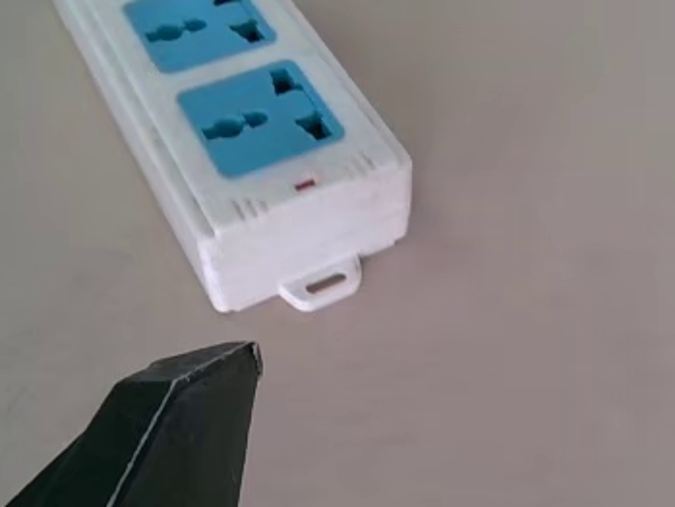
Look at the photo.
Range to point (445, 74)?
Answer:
28.0 cm
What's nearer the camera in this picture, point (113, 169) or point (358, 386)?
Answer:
point (358, 386)
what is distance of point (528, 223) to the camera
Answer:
24.2 cm
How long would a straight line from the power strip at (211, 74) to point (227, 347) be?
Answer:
13.4 cm
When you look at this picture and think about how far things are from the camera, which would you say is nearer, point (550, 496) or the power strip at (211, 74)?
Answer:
point (550, 496)
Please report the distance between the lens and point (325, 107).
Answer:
21.2 cm
